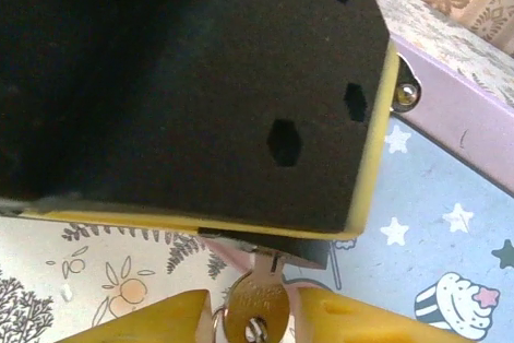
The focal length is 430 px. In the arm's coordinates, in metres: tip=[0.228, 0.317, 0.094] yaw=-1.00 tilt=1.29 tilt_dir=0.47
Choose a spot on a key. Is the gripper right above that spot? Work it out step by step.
Key: at (259, 298)
Going straight down, the gripper lands at: (254, 310)
Gap right in the picture ≈ -0.002 m
Gap up in the picture ≈ -0.002 m
Picture right, in the arm's axes = (cos(yaw), sin(yaw)) = (cos(-1.00), sin(-1.00)) = (0.540, -0.841)
Picture up, in the arm's axes = (-sin(yaw), cos(yaw)) = (0.841, 0.540)
Move = gap right × picture right + gap up × picture up = -0.002 × (0.540, -0.841) + (-0.002) × (0.841, 0.540) = (-0.003, 0.001) m
Goal = tip + move = (0.228, 0.317) + (-0.003, 0.001) = (0.225, 0.318) m
Distance to move = √((-0.003)² + 0.001²) = 0.003 m
Lined up (within 0.02 m)? 0.003 < 0.02, so yes
